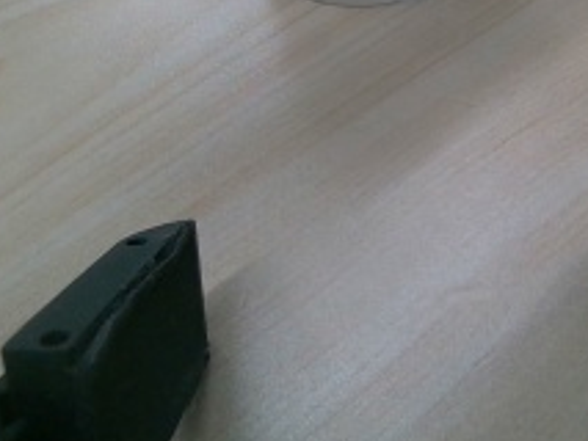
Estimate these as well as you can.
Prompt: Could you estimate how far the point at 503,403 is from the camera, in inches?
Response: 3.7 in from the camera.

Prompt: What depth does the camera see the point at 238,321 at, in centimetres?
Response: The depth is 10.9 cm.

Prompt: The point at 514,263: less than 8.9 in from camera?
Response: Yes

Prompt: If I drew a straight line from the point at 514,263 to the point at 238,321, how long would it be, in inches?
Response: Approximately 2.0 in.

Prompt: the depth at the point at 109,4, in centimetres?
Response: 15.6 cm or so.

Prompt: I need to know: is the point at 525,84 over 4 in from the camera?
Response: Yes

